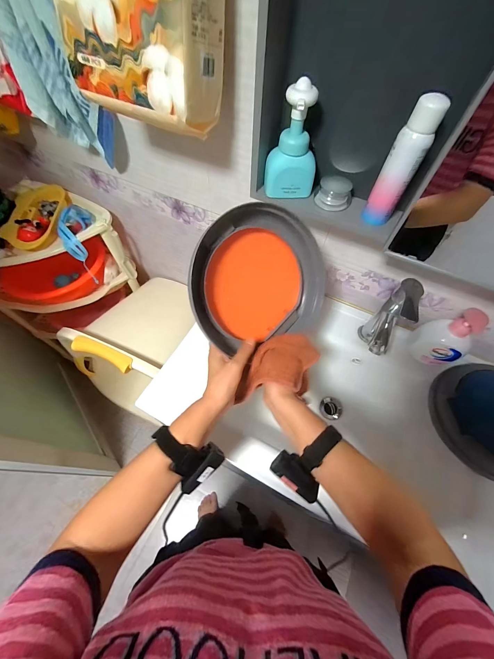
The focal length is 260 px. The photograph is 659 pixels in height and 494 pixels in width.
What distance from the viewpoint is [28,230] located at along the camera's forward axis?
0.725 m

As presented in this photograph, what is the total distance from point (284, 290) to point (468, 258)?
1211mm

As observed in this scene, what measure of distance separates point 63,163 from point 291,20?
73.8 cm

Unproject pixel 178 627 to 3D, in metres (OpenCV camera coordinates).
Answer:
(-0.054, 0.233, 0.202)

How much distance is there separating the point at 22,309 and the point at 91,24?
0.975m

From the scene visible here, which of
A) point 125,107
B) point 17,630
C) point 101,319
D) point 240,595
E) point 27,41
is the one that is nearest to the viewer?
point 17,630

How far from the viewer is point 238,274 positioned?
1.398 ft

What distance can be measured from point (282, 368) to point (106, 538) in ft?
0.939

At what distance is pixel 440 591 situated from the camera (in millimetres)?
223

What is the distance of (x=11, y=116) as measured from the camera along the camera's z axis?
0.649 metres

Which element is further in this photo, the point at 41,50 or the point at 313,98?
the point at 41,50

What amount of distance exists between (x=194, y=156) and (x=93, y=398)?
1113mm

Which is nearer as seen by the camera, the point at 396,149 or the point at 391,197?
the point at 396,149

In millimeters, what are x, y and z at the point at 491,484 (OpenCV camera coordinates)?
(458, 290, 483)

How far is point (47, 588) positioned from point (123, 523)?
7.6 centimetres

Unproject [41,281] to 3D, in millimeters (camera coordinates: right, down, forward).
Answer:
(-773, -181, 970)

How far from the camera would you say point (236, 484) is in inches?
45.30

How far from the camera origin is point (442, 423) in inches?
21.16

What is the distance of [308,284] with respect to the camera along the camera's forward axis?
18.60 inches

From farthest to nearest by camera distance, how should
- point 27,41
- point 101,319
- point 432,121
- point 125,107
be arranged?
point 101,319 > point 27,41 > point 125,107 > point 432,121

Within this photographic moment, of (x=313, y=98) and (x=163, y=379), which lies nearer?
(x=313, y=98)

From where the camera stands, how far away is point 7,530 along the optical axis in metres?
0.966

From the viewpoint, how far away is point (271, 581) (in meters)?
0.269
